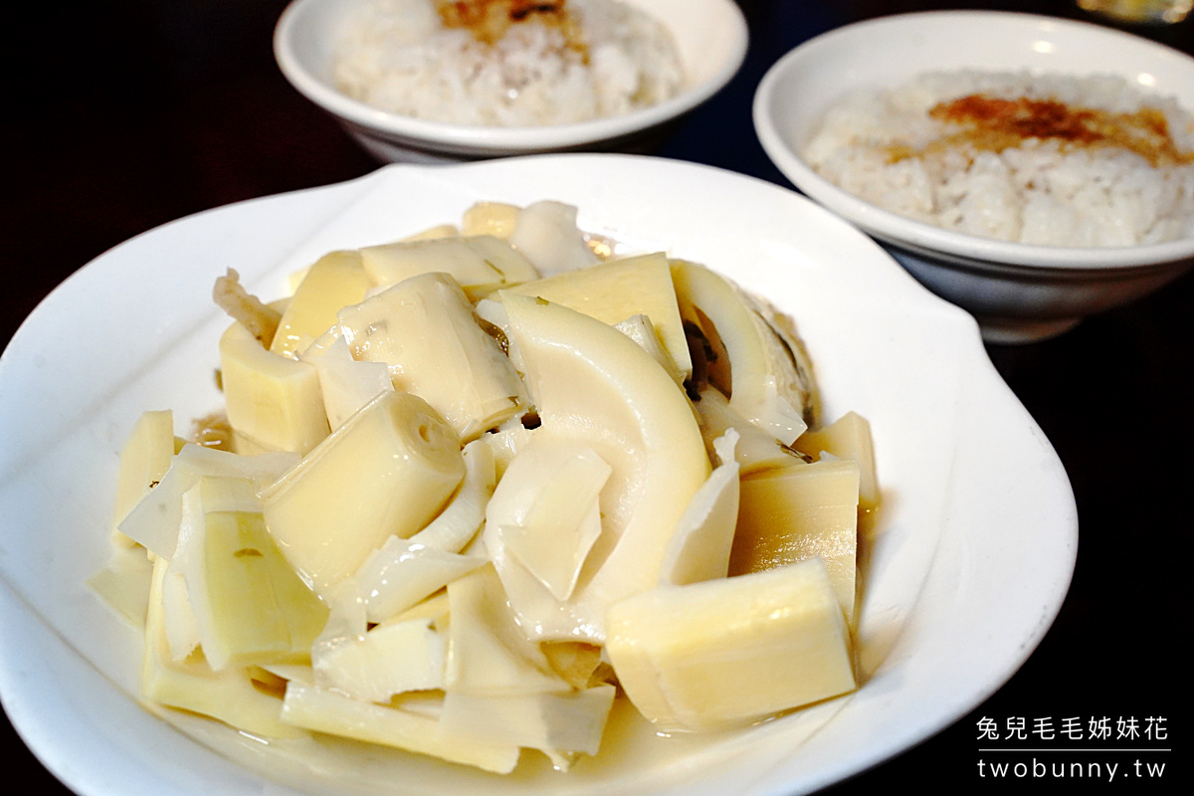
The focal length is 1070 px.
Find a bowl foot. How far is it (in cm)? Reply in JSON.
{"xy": [1023, 329], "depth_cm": 31.1}
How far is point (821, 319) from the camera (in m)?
0.26
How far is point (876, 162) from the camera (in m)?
0.32
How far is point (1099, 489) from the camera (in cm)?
27.9
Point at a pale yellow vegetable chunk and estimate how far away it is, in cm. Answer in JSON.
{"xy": [625, 437], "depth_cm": 19.3}
